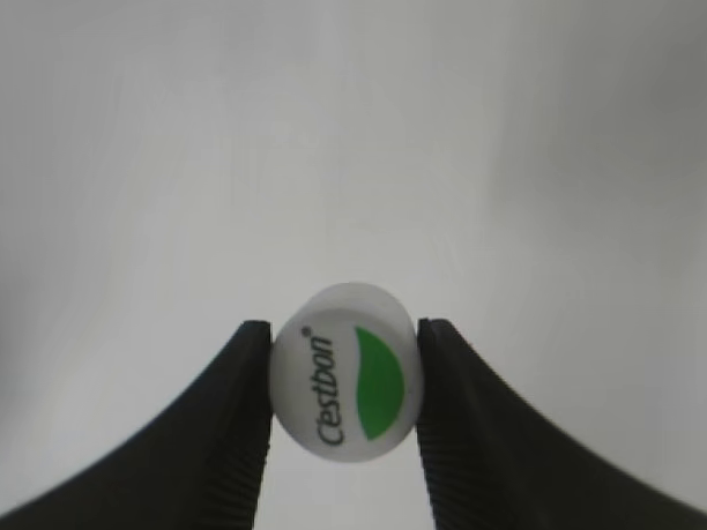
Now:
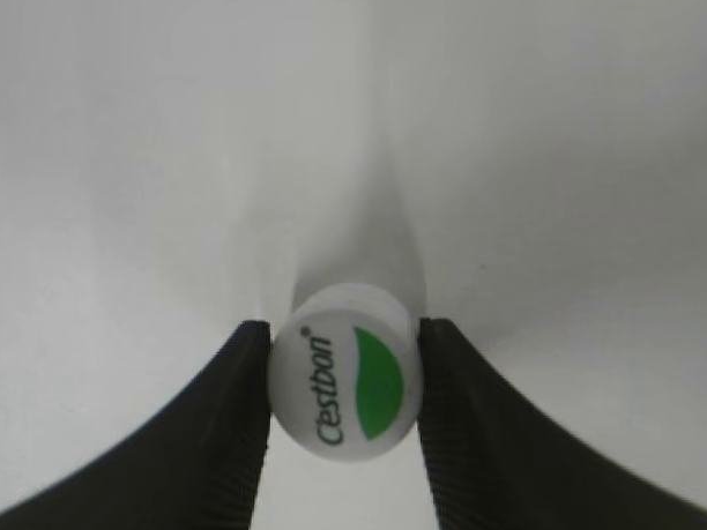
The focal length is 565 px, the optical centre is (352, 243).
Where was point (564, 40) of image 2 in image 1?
[543, 48]
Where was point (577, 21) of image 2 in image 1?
[551, 36]
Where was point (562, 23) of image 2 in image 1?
[542, 37]
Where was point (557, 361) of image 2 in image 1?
[535, 261]
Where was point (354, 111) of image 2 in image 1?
[407, 89]
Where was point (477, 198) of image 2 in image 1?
[485, 148]
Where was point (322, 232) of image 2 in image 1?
[382, 169]
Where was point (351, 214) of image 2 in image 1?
[402, 157]
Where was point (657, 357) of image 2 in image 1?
[602, 259]
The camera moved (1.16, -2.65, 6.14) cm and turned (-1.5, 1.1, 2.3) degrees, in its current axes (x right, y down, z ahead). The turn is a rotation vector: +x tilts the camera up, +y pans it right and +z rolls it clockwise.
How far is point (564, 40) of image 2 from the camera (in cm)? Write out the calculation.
Same point in image 1: (543, 48)
Lens distortion: small
Without the rotation = (543, 48) rotated by (1.5, -1.1, -2.3) degrees = (524, 25)
Disparity in x = 524 - 564 = -40 px
Pixels from centre = 524 - 352 = 172 px
Depth = (focal length * move right - pixels from centre * move ahead) / disparity = (565 * 1.16 - 172 * 6.14) / (-40) = (655.4 - 1056.08) / (-40) = -400.68 / (-40) = 10.0 cm
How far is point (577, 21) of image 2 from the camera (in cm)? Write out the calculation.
Same point in image 1: (551, 36)
Lens distortion: small
Without the rotation = (551, 36) rotated by (1.5, -1.1, -2.3) degrees = (532, 13)
Disparity in x = 532 - 577 = -45 px
Pixels from centre = 532 - 352 = 180 px
Depth = (focal length * move right - pixels from centre * move ahead) / disparity = (565 * 1.16 - 180 * 6.14) / (-45) = (655.4 - 1105.2) / (-45) = -449.8 / (-45) = 10.0 cm
